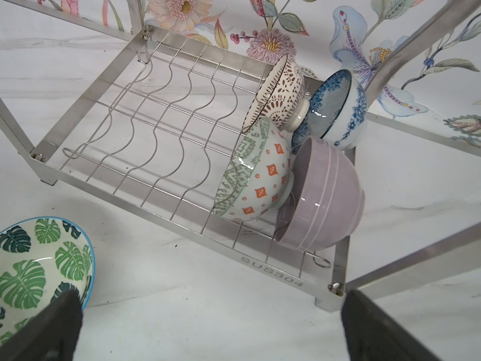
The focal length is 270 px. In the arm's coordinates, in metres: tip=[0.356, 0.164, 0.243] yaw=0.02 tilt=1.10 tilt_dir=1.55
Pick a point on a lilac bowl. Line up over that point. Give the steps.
Lilac bowl: at (321, 211)
Going straight down, the gripper lands at: (191, 340)
Error right in the image ≈ 0.108 m
Error up in the image ≈ 0.082 m
Image right, in the arm's axes = (cos(yaw), sin(yaw)) = (cos(0.02), sin(0.02)) = (1.000, 0.020)
Image up, in the arm's axes = (-sin(yaw), cos(yaw)) = (-0.020, 1.000)
Move = error right × image right + error up × image up = 0.108 × (1.000, 0.020) + 0.082 × (-0.020, 1.000) = (0.106, 0.084) m
Target = tip + move = (0.356, 0.164) + (0.106, 0.084) = (0.462, 0.248) m
Distance to move = √(0.106² + 0.084²) = 0.135 m
Lined up already (within 0.02 m)? 0.135 ≥ 0.02, so no
